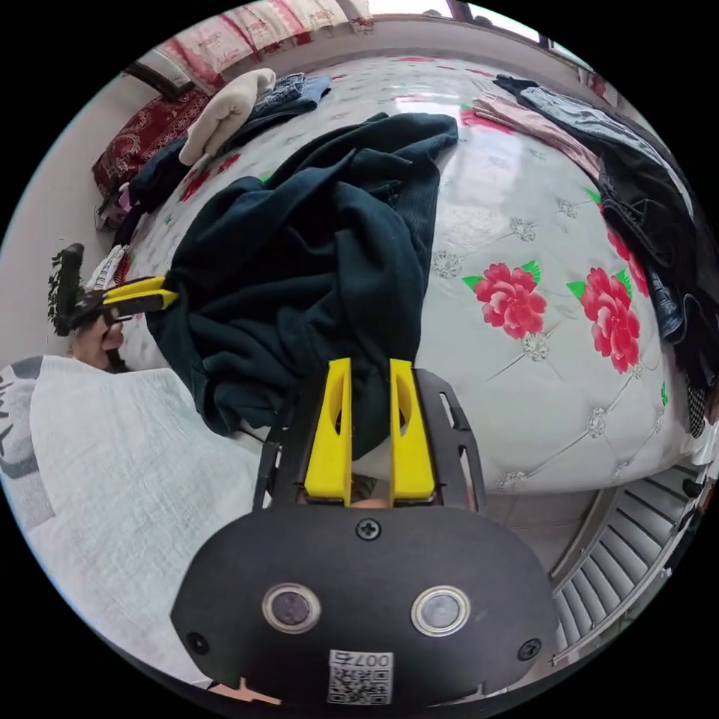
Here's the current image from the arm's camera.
The distance between the camera and the mattress @ (539,389) comes out to 180 mm.
Pixel (519,281) is at a depth of 195 mm.
Behind pixel (423,474), at a greater camera distance, sits pixel (527,397), by 120 mm.
Taking depth into account, the mattress @ (539,389) and pixel (499,455) are 85 mm apart.
Pixel (499,455) appears at a camera distance of 186 mm.
In this image, the depth of pixel (492,272) is roughly 203 mm.
The Euclidean distance from pixel (519,281) to pixel (481,269) measures 50 mm.
